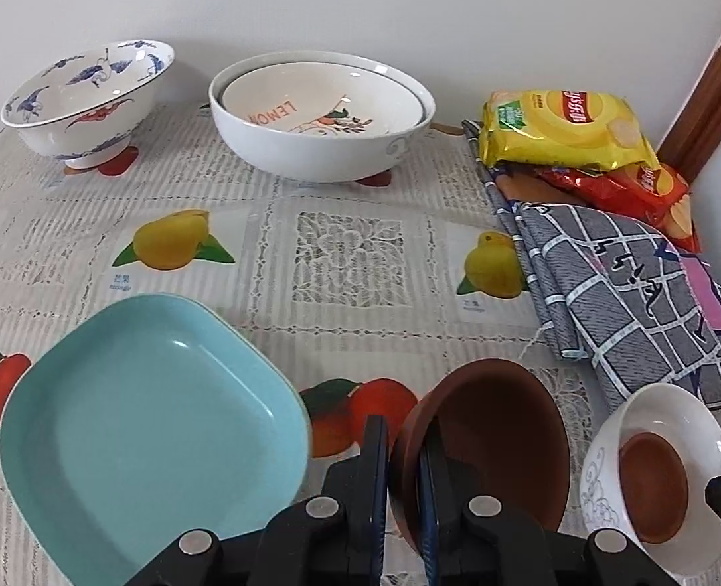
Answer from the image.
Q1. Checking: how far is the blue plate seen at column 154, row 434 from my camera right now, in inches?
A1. Around 7.2 in.

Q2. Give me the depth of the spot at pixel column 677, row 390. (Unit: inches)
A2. It's 7.6 in away.

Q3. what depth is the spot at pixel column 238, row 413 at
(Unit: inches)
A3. The camera is 7.7 in from the spot at pixel column 238, row 413.

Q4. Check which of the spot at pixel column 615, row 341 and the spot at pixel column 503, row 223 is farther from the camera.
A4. The spot at pixel column 503, row 223 is the more distant one.

